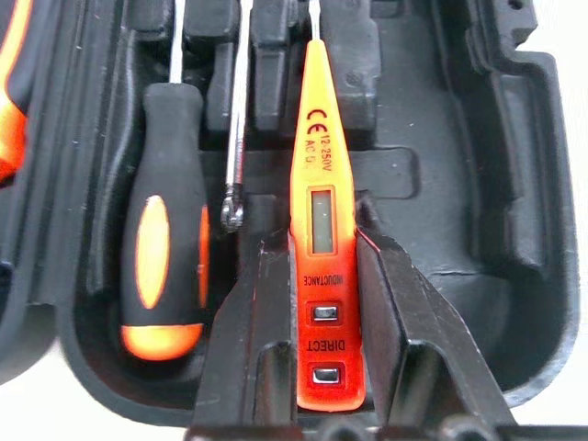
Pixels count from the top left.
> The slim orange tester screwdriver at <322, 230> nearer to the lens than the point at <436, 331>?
No
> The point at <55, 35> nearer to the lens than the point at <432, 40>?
Yes
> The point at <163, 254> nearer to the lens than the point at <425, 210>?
Yes
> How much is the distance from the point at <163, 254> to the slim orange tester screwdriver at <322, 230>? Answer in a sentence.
In the real scene, the point at <163, 254> and the slim orange tester screwdriver at <322, 230> are separated by 0.044 metres, point to point.
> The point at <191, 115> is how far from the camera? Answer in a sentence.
Measured from the camera, the point at <191, 115> is 0.112 metres away.
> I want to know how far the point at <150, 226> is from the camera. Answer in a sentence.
The point at <150, 226> appears at a camera distance of 0.100 metres.
